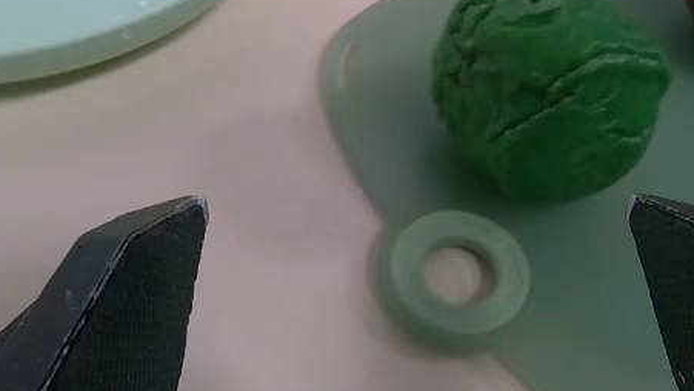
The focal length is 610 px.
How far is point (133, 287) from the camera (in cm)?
7.4
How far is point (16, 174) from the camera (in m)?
0.160
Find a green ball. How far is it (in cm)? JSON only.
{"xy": [547, 83], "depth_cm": 13.5}
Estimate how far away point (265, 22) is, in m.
0.212
